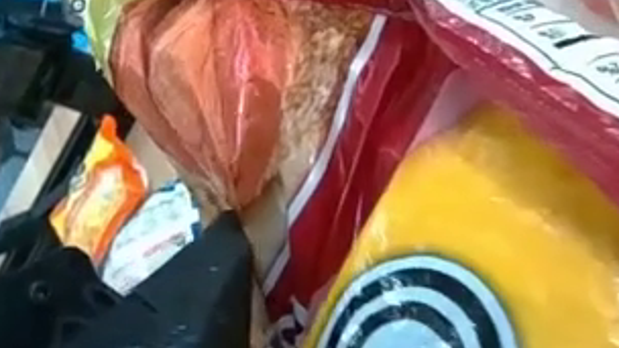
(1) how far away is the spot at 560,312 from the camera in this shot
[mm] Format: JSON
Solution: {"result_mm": 65}
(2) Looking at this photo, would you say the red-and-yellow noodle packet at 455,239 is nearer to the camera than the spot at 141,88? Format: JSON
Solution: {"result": true}
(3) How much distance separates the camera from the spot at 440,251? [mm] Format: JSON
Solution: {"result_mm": 71}
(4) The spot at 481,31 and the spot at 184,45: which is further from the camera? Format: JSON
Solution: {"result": "spot at 184,45"}
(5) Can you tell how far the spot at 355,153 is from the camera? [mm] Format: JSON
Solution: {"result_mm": 89}
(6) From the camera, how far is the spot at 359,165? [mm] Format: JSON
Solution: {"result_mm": 89}
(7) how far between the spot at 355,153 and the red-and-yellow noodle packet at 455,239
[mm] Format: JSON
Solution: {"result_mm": 23}
